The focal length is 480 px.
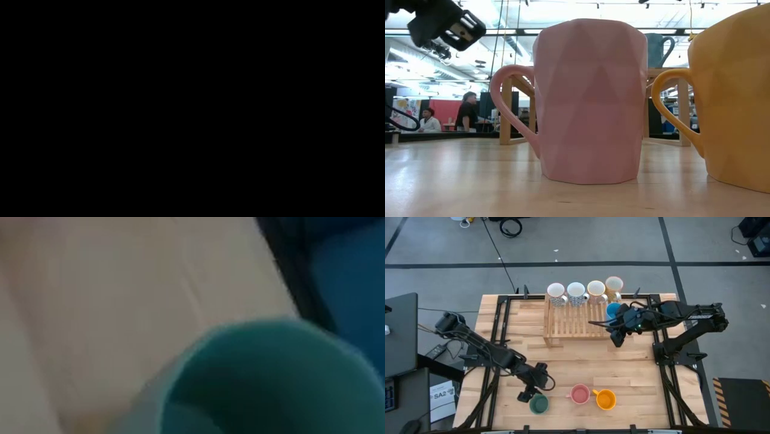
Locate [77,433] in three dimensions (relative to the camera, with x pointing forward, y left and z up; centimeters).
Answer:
(22.4, 5.5, -5.2)

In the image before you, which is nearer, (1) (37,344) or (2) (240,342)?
(2) (240,342)

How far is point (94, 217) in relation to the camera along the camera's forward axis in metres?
0.266

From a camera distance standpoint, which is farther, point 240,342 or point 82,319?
point 82,319

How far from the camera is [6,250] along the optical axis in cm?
23.8

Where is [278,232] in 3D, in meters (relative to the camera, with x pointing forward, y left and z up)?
(0.311, -0.049, 0.054)

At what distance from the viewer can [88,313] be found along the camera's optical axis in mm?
247

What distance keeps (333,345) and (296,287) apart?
132 millimetres

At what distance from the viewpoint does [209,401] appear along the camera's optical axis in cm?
23.3

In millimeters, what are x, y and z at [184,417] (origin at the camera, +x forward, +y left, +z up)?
(239, 4, -45)

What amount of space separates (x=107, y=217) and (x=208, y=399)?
115mm

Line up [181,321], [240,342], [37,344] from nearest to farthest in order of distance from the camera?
[240,342], [37,344], [181,321]

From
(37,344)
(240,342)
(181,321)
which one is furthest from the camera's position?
(181,321)

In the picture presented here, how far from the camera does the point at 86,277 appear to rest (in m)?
0.253

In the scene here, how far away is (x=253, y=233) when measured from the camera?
30.9cm

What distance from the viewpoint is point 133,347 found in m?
0.251

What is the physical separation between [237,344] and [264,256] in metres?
0.136

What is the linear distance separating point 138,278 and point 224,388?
0.083 m

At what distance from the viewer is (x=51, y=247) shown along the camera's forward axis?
0.250m

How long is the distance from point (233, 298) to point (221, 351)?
10.4 cm

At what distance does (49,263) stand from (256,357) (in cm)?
12.1

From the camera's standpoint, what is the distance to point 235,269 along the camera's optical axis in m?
0.295
